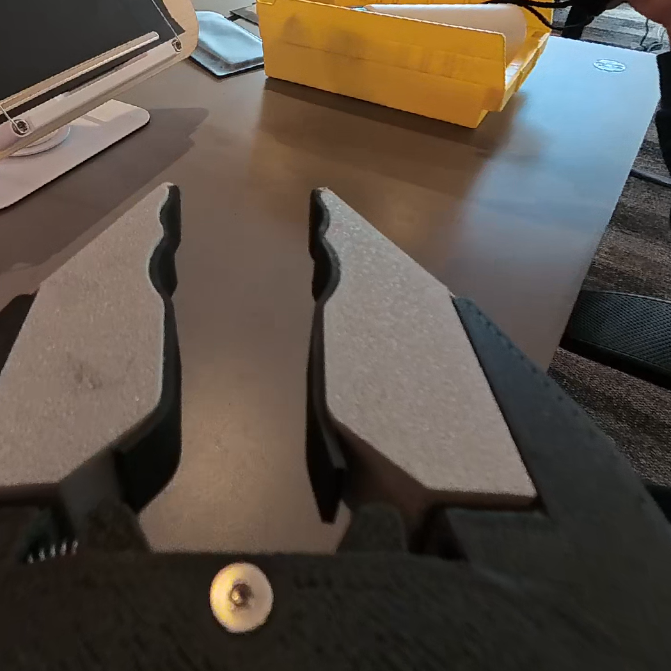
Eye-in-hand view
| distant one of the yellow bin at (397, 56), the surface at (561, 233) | The yellow bin at (397, 56) |
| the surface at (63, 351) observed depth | 78 mm |
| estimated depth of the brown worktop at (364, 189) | 458 mm |
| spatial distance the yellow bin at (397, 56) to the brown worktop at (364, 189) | 169 mm |
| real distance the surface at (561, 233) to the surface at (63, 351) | 431 mm |
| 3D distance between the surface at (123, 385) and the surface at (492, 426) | 53 mm |
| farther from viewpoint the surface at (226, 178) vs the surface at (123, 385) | The surface at (226, 178) |
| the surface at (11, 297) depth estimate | 336 mm |
